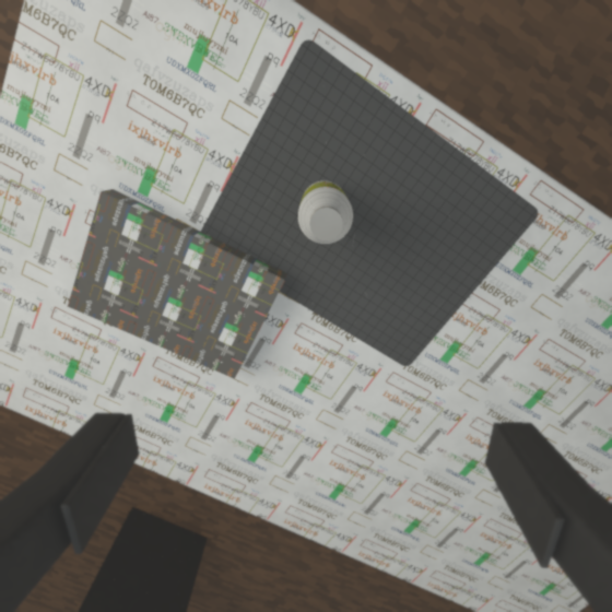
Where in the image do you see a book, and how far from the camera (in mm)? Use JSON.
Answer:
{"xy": [173, 284], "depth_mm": 505}

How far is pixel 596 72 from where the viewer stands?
4.076 ft

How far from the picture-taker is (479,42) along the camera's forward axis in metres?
1.22

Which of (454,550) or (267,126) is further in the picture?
(454,550)

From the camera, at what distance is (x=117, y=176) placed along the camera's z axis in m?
0.49

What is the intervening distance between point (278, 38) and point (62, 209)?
13.20 inches

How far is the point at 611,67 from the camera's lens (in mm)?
1236

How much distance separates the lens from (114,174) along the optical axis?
1.598 feet

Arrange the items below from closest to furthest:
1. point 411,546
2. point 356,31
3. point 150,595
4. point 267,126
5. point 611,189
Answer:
point 267,126, point 411,546, point 356,31, point 611,189, point 150,595

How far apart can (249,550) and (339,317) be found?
203.2 centimetres

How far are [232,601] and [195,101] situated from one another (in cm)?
264.8

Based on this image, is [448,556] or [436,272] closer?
[436,272]

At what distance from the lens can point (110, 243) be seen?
487 millimetres

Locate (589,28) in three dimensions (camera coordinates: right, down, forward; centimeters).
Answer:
(86.3, -84.3, 120.1)

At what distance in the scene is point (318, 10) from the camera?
120.2 centimetres

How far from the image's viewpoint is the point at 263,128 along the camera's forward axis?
18.18 inches

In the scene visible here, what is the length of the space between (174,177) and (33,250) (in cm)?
22.2

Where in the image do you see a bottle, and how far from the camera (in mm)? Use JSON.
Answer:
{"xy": [325, 214], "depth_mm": 357}

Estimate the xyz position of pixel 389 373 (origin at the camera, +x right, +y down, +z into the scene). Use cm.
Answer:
(12.3, 9.9, 58.1)
